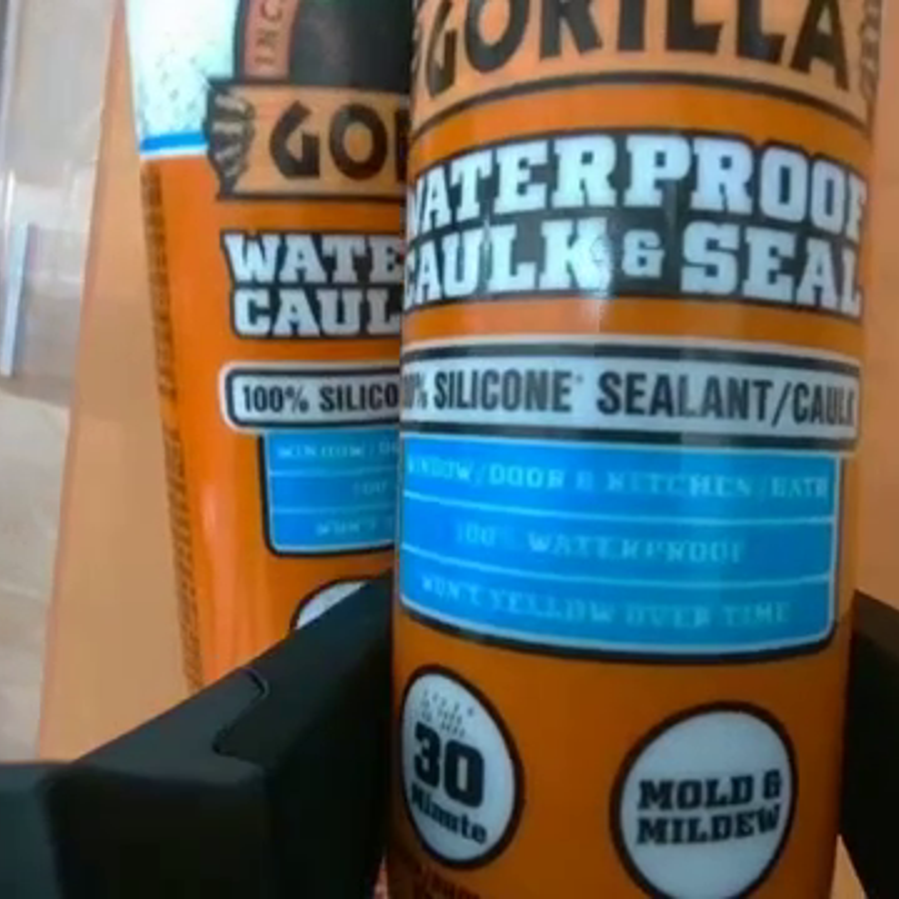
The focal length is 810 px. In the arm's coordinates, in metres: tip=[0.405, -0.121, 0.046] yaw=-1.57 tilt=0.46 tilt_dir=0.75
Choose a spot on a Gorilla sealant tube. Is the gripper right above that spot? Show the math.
Gorilla sealant tube: at (625, 428)
Where the gripper would land: (597, 579)
Offset right in the image ≈ 0.011 m
Offset up in the image ≈ 0.021 m
Image right, in the arm's axes = (cos(yaw), sin(yaw)) = (cos(-1.57), sin(-1.57)) = (0.001, -1.000)
Image up, in the arm's axes = (-sin(yaw), cos(yaw)) = (1.000, 0.001)
Move = offset right × image right + offset up × image up = 0.011 × (0.001, -1.000) + 0.021 × (1.000, 0.001) = (0.021, -0.011) m
Goal = tip + move = (0.405, -0.121) + (0.021, -0.011) = (0.426, -0.132) m
Distance to move = √(0.021² + (-0.011)²) = 0.024 m
Lined up (within 0.02 m)? 0.024 ≥ 0.02, so no
